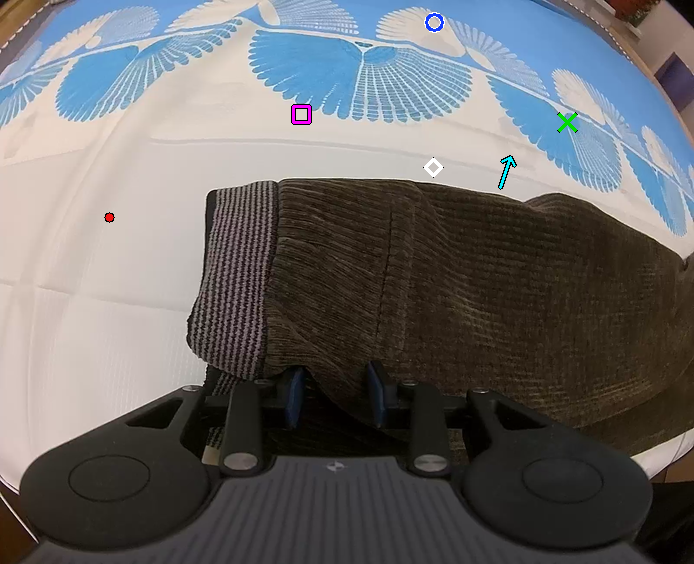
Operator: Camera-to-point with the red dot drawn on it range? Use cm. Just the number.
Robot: 22
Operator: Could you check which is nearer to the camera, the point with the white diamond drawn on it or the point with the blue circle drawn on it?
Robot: point with the white diamond drawn on it
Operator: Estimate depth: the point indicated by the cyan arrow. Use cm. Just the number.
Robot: 30
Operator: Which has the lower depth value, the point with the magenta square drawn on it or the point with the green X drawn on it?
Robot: point with the magenta square drawn on it
